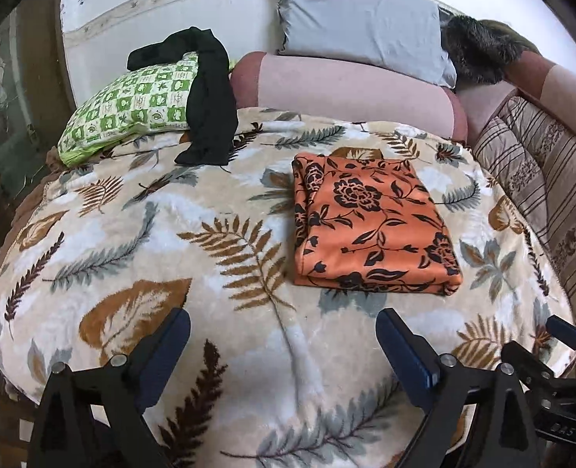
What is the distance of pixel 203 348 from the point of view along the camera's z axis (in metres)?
0.219

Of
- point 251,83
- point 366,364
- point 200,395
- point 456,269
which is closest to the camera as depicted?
point 200,395

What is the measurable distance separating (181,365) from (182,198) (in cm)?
24.7

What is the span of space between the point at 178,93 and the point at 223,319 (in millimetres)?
512

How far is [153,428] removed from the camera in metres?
0.150

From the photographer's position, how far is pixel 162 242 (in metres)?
0.294

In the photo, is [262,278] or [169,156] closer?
[262,278]

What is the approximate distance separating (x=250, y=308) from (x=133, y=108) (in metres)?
0.535

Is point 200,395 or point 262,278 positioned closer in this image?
point 200,395

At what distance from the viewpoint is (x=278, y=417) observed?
17.6 cm

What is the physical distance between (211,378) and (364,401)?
155mm

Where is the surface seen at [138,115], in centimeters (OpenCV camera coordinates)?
(-35.4, -29.0, 44.0)

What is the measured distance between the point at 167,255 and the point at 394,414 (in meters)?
0.331

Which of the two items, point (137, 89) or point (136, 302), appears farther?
point (137, 89)

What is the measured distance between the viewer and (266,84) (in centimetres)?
58.1

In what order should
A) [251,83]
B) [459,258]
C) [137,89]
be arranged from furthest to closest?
[251,83] > [137,89] > [459,258]

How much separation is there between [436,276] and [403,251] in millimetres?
52

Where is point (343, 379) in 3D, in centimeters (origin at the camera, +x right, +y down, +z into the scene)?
(5.7, 14.5, 20.4)

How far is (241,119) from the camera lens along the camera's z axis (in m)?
0.567

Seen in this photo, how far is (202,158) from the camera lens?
46.0 centimetres

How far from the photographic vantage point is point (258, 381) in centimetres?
20.0

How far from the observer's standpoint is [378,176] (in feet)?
1.217

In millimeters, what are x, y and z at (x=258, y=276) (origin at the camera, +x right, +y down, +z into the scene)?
(-36, 52, 289)
